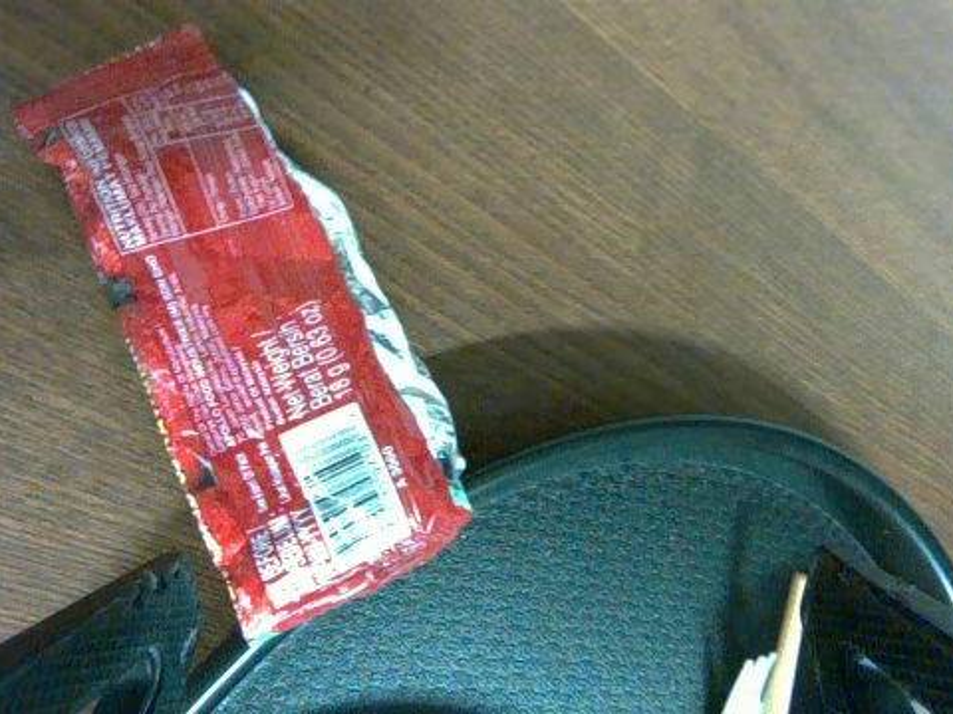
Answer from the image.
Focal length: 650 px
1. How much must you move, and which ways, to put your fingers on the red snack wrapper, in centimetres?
left: 6.4 centimetres, up: 3.2 centimetres and forward: 5.6 centimetres
